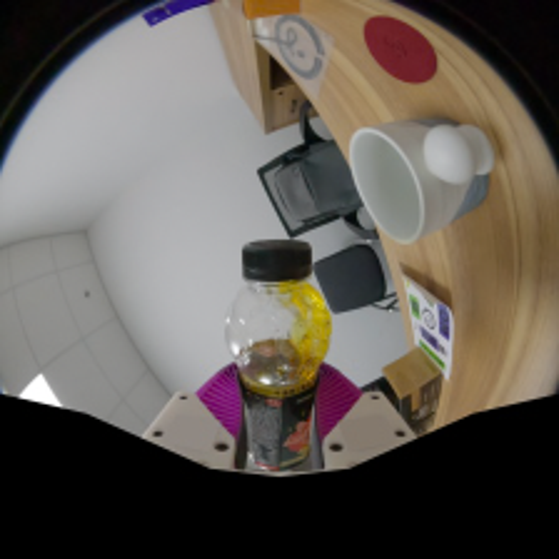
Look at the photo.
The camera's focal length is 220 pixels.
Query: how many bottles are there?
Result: just one
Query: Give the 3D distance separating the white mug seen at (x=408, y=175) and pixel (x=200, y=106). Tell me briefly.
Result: My estimate is 1.459 m.
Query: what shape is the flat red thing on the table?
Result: it's round, like a disc.
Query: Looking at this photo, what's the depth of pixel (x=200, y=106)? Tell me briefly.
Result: Close to 0.988 m.
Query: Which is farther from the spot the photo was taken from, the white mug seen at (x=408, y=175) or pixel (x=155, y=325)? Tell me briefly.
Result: Pixel (x=155, y=325) is further.
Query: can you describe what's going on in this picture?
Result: a gripper with purple pads is holding a clear bottle with a black cap and some yellow on its side. the view is tilted, with a wooden table on the right holding a whitish cup and a few other items. there are dark chairs and plain pale walls in the background.
